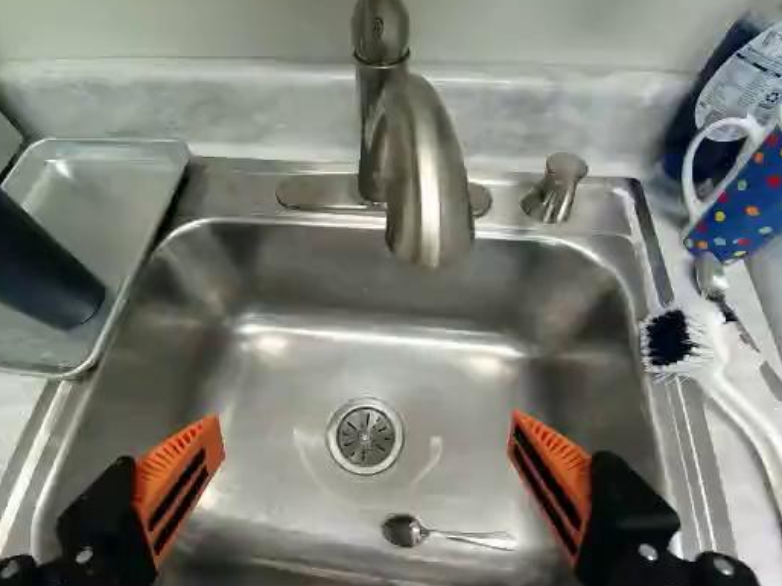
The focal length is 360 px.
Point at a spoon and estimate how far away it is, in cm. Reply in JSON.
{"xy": [403, 530], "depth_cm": 48.4}
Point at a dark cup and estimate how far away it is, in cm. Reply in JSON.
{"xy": [15, 259], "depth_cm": 30.3}
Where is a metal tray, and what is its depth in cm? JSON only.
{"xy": [99, 194], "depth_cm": 47.5}
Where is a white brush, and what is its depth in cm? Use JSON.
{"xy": [680, 347], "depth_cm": 30.7}
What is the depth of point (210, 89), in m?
0.431
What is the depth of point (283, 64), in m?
0.415
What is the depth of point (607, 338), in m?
0.395
